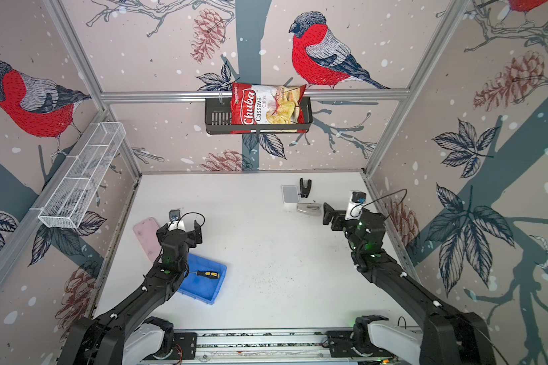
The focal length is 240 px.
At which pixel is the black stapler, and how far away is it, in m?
(304, 191), 1.131 m
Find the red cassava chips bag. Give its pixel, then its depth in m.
(252, 104), 0.892 m
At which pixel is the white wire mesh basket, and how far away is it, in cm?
(83, 170), 80.9 cm
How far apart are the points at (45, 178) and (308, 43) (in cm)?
95.0
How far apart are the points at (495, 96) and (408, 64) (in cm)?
33.1
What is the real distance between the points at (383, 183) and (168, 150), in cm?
104.9
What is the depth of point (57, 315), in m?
0.740
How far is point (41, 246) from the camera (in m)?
0.692
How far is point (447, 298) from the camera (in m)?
0.809
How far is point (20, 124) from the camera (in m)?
0.636
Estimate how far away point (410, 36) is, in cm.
81.1
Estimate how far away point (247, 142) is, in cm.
115.5
